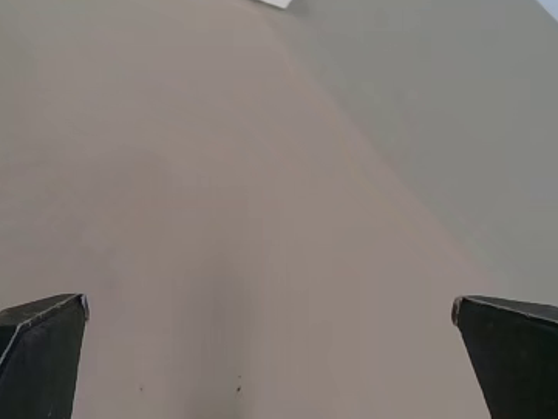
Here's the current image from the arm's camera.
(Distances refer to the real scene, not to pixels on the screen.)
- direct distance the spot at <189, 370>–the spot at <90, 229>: 7.0 cm
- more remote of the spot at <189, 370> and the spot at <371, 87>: The spot at <371, 87>
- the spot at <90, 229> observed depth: 24.4 cm
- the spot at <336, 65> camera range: 41.9 cm
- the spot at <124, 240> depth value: 25.0 cm
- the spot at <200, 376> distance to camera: 23.2 cm
